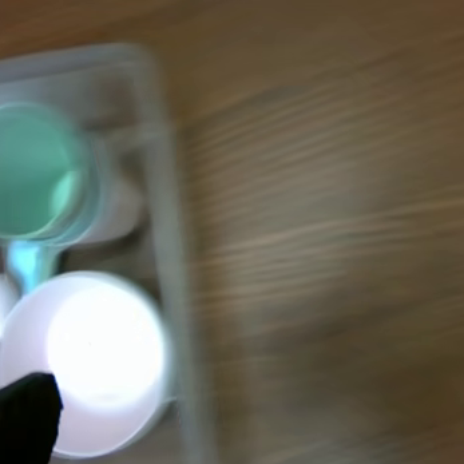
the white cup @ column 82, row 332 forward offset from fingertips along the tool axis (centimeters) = 18.8
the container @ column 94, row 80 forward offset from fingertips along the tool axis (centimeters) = 31.0
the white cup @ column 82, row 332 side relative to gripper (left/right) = left
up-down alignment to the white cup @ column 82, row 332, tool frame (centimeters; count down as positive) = 12.3
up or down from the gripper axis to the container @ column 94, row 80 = up
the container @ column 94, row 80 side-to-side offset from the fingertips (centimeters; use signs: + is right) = -13.9
